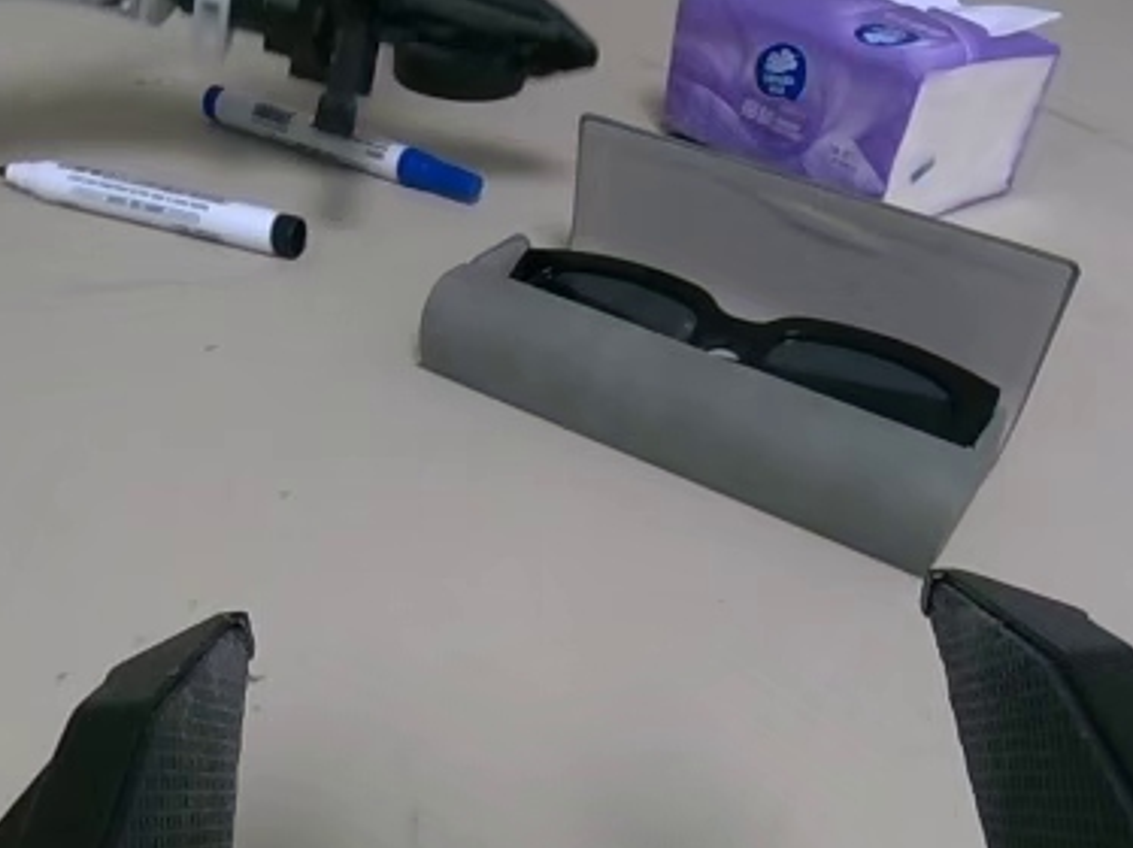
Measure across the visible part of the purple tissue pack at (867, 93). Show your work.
True size ≈ 14.6 cm
Endpoints: (673, 42), (1027, 136)
Apparent size = √((1027 − 673)² + (136 − 42)²) = 366 px
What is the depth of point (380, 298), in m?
0.380
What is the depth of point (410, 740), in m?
0.236
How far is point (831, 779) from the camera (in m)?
0.238
